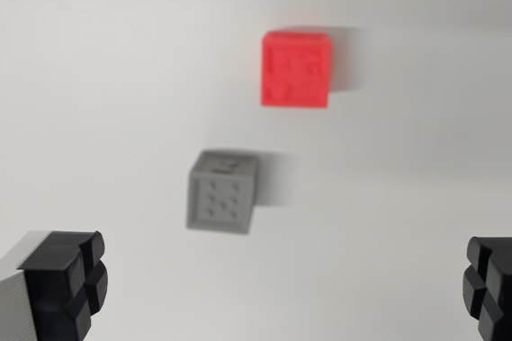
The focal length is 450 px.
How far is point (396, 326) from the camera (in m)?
0.483
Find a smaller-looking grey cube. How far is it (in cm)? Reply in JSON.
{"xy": [222, 176], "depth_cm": 38.2}
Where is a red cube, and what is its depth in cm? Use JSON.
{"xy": [297, 58], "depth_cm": 35.7}
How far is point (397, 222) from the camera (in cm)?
44.9
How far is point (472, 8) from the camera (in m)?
0.393
